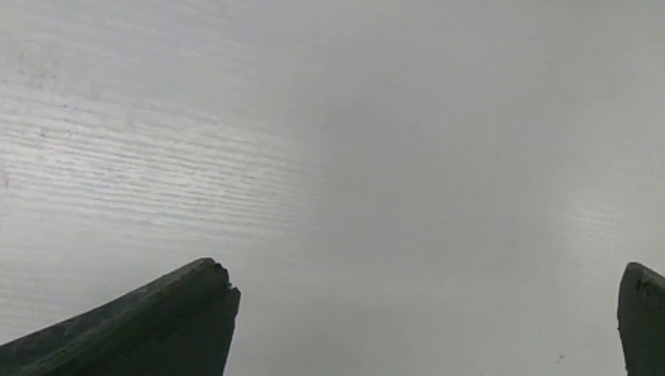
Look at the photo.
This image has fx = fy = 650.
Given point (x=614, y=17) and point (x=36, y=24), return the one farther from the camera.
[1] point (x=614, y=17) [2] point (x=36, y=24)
[1] point (x=614, y=17)

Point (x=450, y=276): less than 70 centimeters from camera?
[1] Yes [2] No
[1] Yes

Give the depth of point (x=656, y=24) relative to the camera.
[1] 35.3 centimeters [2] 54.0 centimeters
[1] 35.3 centimeters

